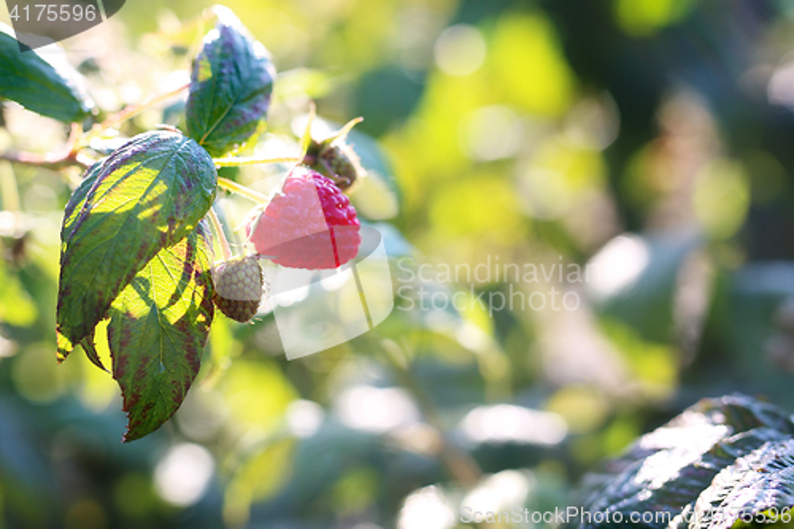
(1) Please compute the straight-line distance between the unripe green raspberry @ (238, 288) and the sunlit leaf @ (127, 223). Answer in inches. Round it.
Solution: 1 inch.
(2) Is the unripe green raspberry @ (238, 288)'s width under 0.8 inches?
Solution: Yes.
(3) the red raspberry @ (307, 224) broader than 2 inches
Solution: No.
